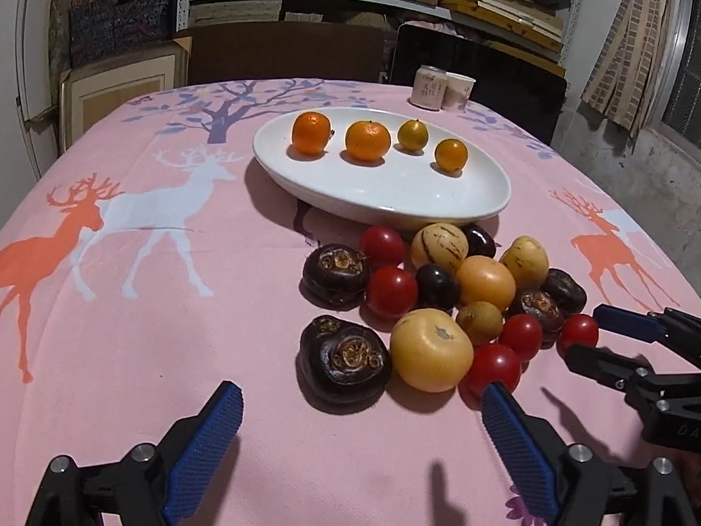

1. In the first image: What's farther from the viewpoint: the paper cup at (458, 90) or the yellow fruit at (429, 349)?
The paper cup.
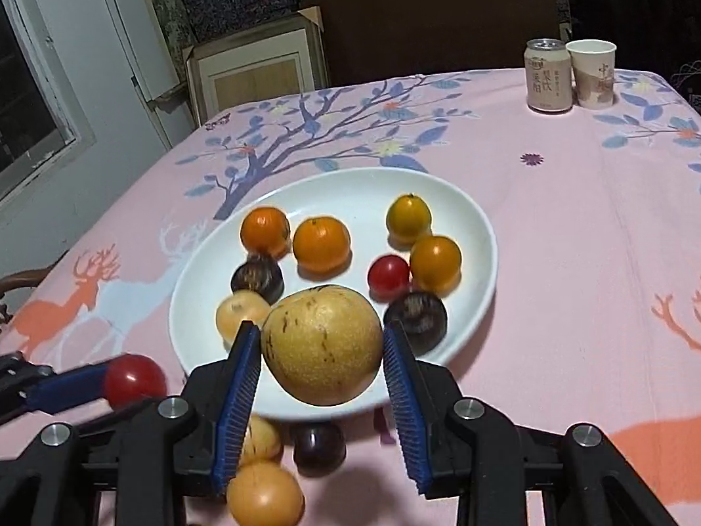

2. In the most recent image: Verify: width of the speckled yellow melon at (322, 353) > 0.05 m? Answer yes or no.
No.
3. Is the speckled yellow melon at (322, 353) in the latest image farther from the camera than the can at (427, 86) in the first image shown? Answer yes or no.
No.
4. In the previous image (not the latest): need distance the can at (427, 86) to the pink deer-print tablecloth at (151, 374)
Approx. 0.659 m.
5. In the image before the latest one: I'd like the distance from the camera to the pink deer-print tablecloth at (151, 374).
Approx. 0.142 m.
